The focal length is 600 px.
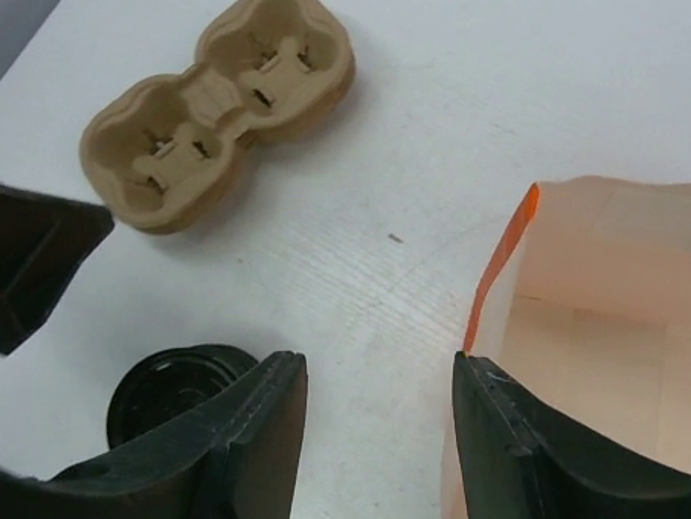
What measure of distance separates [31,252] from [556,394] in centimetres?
33.8

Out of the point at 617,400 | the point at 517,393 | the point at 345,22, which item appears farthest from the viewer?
the point at 345,22

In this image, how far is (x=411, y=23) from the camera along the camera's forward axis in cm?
50.1

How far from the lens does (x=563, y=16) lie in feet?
1.570

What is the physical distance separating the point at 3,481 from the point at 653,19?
1.788ft

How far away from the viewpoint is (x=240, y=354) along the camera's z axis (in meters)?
0.424

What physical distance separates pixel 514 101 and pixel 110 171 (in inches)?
12.32

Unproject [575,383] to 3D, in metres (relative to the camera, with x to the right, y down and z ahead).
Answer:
(0.164, 0.088, 0.417)

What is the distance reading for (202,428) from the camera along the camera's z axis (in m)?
0.089

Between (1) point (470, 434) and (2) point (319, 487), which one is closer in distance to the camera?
(1) point (470, 434)

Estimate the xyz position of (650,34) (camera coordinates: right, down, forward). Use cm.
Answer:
(24.4, -18.0, 46.3)

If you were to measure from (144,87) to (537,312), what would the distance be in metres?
0.333

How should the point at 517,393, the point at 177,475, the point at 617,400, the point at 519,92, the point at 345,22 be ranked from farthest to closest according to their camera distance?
the point at 345,22 > the point at 519,92 > the point at 617,400 > the point at 517,393 > the point at 177,475

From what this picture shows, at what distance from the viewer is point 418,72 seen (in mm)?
490

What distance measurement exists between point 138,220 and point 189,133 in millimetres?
93

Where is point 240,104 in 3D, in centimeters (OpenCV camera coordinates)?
(-7.6, -11.2, 43.9)

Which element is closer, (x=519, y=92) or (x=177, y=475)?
(x=177, y=475)

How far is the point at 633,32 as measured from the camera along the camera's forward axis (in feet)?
1.527

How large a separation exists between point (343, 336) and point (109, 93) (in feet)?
0.986

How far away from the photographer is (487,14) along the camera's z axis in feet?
1.609

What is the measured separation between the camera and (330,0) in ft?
1.701

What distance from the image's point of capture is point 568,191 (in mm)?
180

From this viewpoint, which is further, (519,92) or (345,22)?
(345,22)
